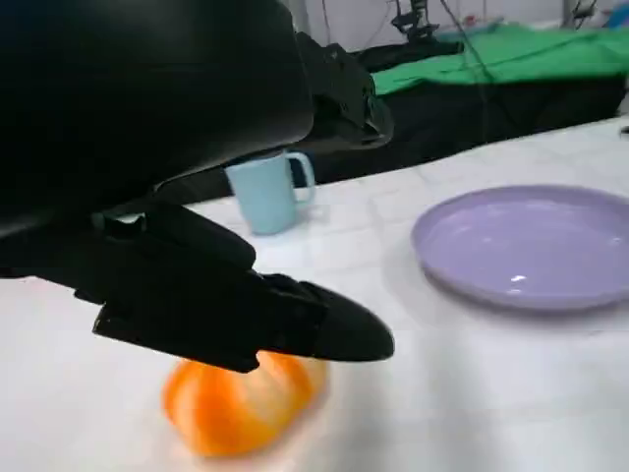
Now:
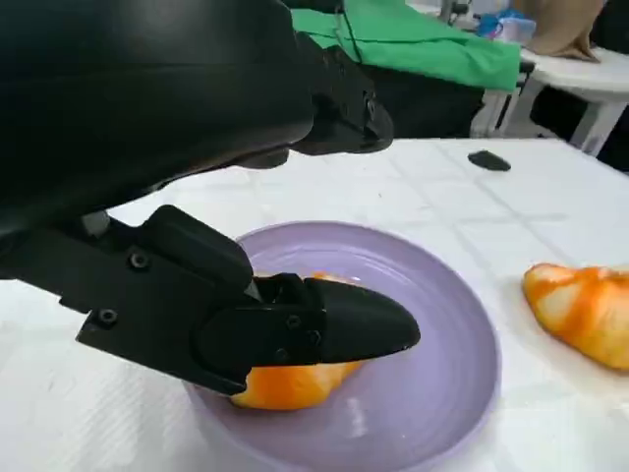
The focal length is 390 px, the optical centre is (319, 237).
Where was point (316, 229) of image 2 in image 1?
[492, 193]
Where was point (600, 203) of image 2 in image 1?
out of view
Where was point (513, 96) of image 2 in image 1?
out of view
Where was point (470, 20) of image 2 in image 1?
[598, 18]
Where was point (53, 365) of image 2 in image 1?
[341, 283]
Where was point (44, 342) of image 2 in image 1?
[330, 275]
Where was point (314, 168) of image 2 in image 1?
[473, 166]
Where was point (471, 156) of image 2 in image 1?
[624, 129]
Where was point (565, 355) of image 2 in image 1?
out of view
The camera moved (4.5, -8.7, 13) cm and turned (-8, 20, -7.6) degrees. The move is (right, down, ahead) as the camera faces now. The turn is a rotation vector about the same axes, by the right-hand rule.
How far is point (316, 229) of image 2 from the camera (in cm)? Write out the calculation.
In image 1: (492, 193)
Lens distortion: small
Corrected for the turn = (492, 193) rotated by (8, -20, 7.6) degrees = (355, 156)
Parallax in y = 156 − 229 = -73 px
Pixels from centre = 156 − 237 = -81 px
Depth = (focal length × move down − pixels from centre × move ahead) / parallax = (390 × (-8.7) − (-81) × 13) / (-73) = (-3393 − (-1053)) / (-73) = -2340 / (-73) = 32.1 cm
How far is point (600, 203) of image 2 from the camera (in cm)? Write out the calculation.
In image 1: out of view, so can't triangulate
Depth ≈ 46.5 cm
